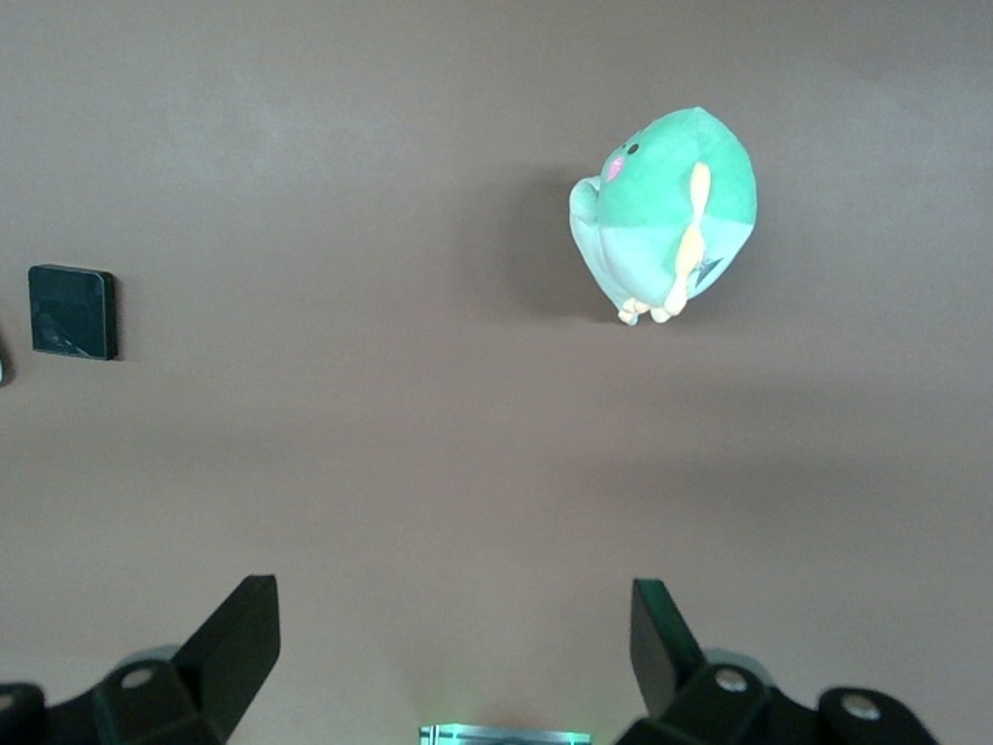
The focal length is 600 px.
the depth at the green plush dinosaur? Answer: 37.4cm
The green plush dinosaur — how wide is it in reality? Answer: 10.5cm
